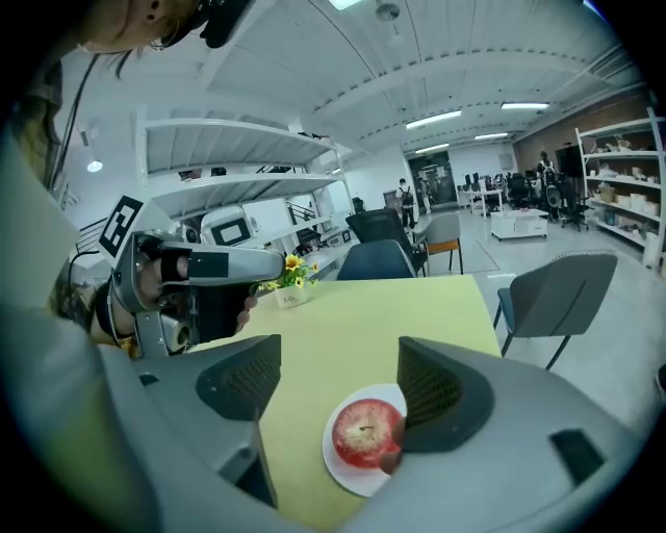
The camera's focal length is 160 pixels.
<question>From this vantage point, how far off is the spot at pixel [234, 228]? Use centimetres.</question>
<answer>89.9 centimetres.</answer>
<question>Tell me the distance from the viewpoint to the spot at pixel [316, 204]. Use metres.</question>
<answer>2.349 metres.</answer>
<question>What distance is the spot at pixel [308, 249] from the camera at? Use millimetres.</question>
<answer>2322 millimetres.</answer>
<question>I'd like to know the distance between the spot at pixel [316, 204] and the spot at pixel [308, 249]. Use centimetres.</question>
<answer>71.1 centimetres.</answer>
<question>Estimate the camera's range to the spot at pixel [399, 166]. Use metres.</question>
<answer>4.375 metres.</answer>
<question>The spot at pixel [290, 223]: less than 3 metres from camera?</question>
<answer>No.</answer>
